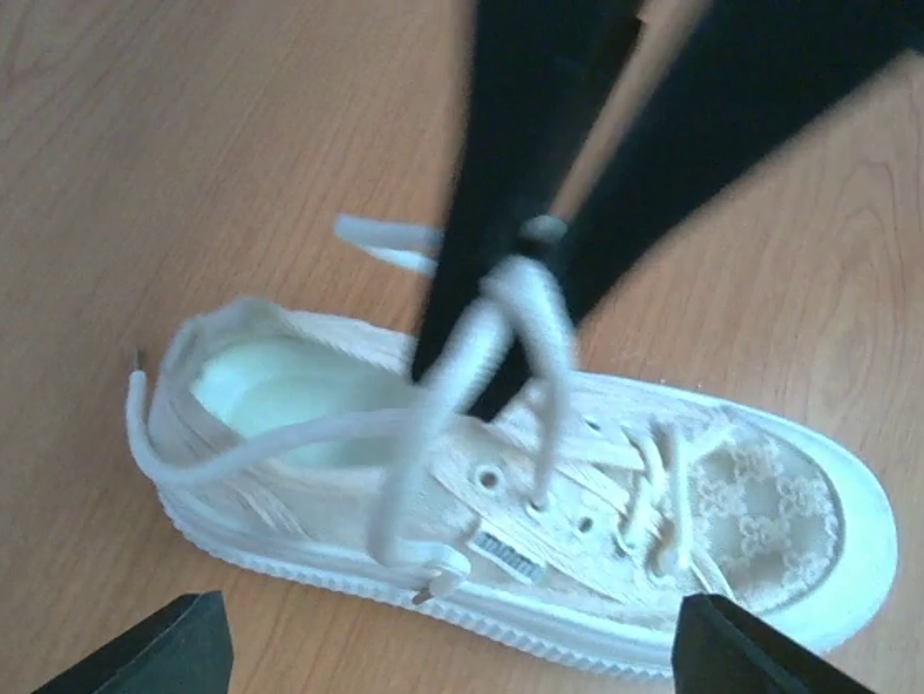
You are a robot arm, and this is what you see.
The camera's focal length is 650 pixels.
### Is the sneaker at (556, 527) leftwards compared to the claw?
no

### What's the forward offset of the small label at (485, 543) from the fingertips along the tool axis, in centimetres?
The gripper's remaining advance to be level with the small label at (485, 543) is 7.7 centimeters.

### Teleop check — nudging the hand 10 centimeters forward, would it still be short of the sneaker at (556, 527)?
no

